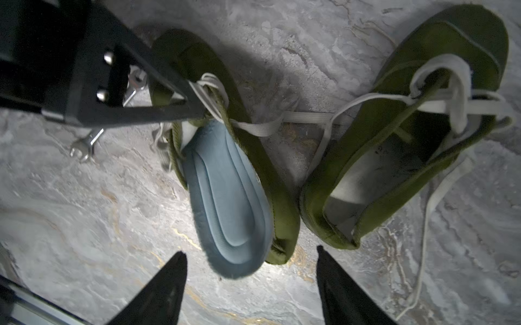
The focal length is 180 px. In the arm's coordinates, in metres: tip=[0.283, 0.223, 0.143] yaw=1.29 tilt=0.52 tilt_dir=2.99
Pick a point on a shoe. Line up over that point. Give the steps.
Shoe: at (283, 216)
Going straight down, the gripper lands at: (261, 207)
Error right in the image ~ 0.023 m
Error up in the image ~ 0.003 m
Image right, in the arm's axes = (cos(yaw), sin(yaw)) = (cos(1.29), sin(1.29)) = (0.277, 0.961)
Image up, in the arm's axes = (-sin(yaw), cos(yaw)) = (-0.961, 0.277)
Move = error right * image right + error up * image up = 0.023 * (0.277, 0.961) + 0.003 * (-0.961, 0.277) = (0.003, 0.023) m
Goal = tip + move = (0.283, 0.223) + (0.003, 0.023) = (0.286, 0.246) m
Length of the move = sqrt(0.003**2 + 0.023**2) = 0.023 m
Lined up before moving (within 0.02 m)? 0.023 >= 0.02, so no
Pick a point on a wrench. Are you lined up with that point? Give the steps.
Wrench: at (84, 146)
Going straight down, the gripper lands at: (261, 207)
Error right in the image ~ -0.243 m
Error up in the image ~ 0.073 m
Image right, in the arm's axes = (cos(yaw), sin(yaw)) = (cos(1.29), sin(1.29)) = (0.277, 0.961)
Image up, in the arm's axes = (-sin(yaw), cos(yaw)) = (-0.961, 0.277)
Move = error right * image right + error up * image up = -0.243 * (0.277, 0.961) + 0.073 * (-0.961, 0.277) = (-0.137, -0.213) m
Goal = tip + move = (0.283, 0.223) + (-0.137, -0.213) = (0.146, 0.010) m
Length of the move = sqrt((-0.137)**2 + (-0.213)**2) = 0.253 m
Lined up (within 0.02 m)? 0.253 >= 0.02, so no
